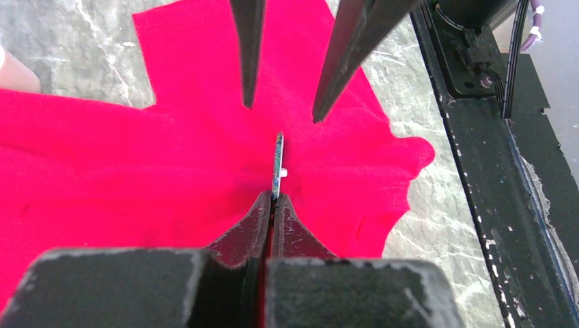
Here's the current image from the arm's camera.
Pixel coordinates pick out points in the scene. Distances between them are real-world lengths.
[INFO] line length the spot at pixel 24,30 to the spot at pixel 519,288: 18in.
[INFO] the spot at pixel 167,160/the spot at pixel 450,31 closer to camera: The spot at pixel 167,160.
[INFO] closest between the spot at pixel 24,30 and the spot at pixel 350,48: The spot at pixel 350,48.
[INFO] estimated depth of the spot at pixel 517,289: 10in.
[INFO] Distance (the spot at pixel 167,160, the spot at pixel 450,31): 12in.
